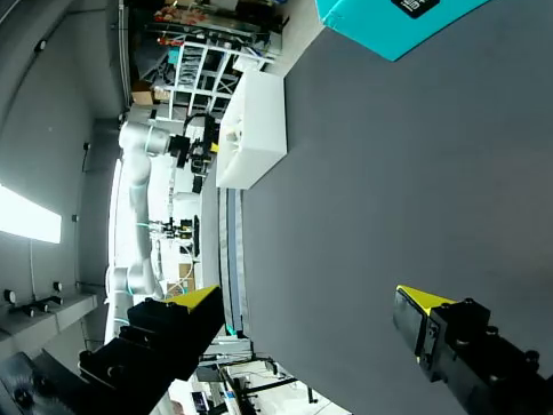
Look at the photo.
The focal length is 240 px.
The extra depth of point (154, 102) over point (369, 230) is 3.987 metres.
Relative to the camera, point (171, 170) sits at a depth of 3.988 metres.
Of point (240, 282) and point (315, 109), the one nearer the lens is point (315, 109).
